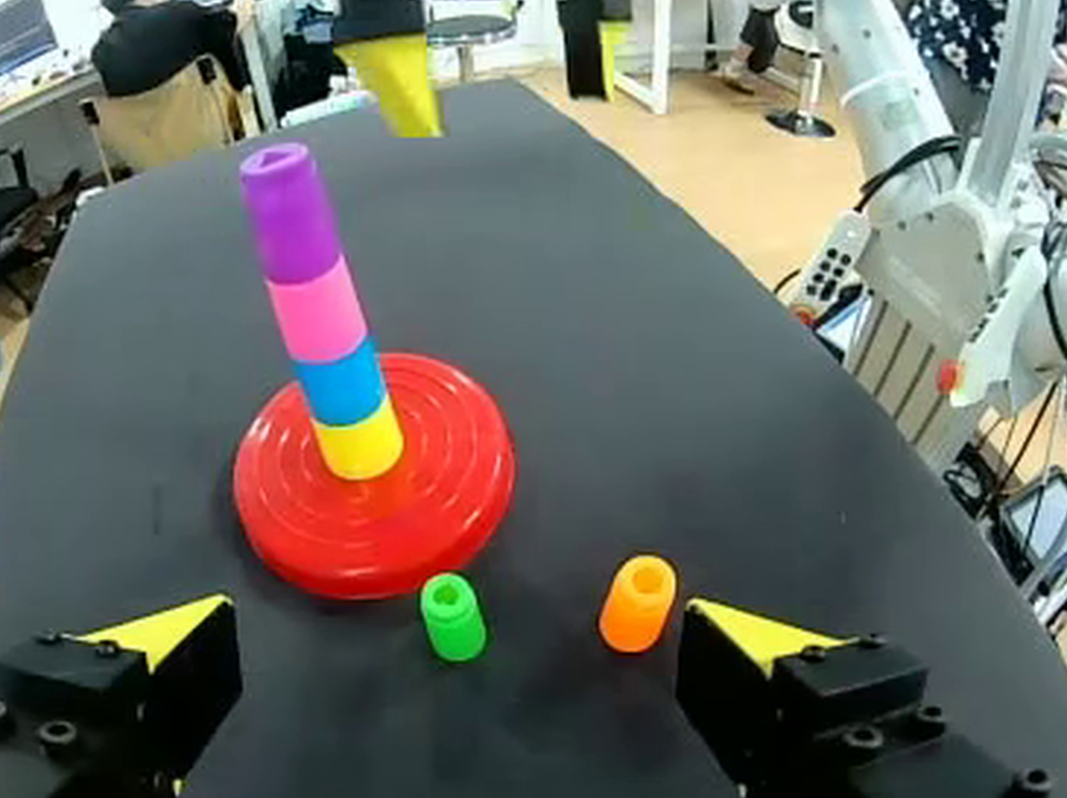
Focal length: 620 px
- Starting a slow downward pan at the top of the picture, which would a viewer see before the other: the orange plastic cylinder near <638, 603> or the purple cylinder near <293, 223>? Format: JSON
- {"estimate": "the purple cylinder"}
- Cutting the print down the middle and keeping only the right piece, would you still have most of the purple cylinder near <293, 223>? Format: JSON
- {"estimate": "no"}
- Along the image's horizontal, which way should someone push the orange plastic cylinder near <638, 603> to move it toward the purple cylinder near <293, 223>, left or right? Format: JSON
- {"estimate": "left"}
